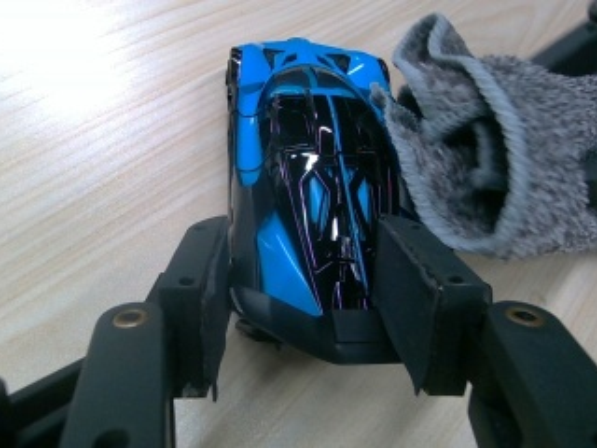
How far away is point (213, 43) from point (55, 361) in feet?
0.537

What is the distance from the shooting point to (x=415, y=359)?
0.077m

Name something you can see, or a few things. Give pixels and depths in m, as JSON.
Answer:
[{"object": "blue toy car", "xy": [308, 178], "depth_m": 0.105}]

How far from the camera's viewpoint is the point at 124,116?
0.547 ft

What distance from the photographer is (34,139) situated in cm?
15.3

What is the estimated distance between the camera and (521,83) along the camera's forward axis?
13.7cm

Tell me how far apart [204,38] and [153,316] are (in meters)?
0.180

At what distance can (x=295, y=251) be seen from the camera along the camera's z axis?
0.097 metres

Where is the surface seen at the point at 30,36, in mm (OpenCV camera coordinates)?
(-130, -91, 186)

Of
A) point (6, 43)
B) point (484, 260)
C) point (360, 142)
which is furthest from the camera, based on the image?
point (6, 43)

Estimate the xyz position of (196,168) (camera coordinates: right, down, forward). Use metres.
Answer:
(-0.040, -0.022, 0.158)

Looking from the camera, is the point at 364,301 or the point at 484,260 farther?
the point at 484,260

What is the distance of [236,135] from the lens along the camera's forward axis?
0.126m

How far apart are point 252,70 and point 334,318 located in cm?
10.4

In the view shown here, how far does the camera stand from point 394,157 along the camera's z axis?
11.4cm

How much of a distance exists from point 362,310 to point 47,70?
17.7 cm

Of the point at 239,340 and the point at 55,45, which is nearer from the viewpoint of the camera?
the point at 239,340

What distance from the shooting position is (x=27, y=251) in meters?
0.127
